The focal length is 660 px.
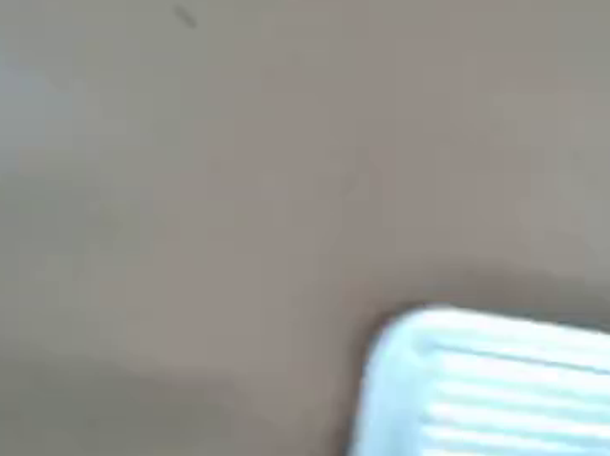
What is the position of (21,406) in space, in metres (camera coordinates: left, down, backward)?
(0.108, 0.069, -0.262)

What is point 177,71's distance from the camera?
259mm

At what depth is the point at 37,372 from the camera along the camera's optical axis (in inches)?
10.31

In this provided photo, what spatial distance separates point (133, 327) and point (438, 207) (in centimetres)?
12.8

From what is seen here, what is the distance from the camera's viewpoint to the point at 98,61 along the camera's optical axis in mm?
258

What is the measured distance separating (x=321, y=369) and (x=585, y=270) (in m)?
0.118

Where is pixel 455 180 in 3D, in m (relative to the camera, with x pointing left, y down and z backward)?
(-0.061, -0.019, -0.260)

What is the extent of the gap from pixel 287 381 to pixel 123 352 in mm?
64

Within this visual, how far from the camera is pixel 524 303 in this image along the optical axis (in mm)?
262

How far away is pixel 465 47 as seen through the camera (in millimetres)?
259

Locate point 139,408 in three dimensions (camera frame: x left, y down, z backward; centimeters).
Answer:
(6.5, 7.1, -26.3)

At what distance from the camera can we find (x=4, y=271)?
261mm

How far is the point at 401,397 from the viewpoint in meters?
0.257

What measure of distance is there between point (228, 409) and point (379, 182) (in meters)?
0.109

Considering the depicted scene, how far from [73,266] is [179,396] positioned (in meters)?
0.064

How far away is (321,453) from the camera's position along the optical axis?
0.264 m

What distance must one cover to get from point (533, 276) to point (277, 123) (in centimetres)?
12.0

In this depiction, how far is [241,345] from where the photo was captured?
0.860ft
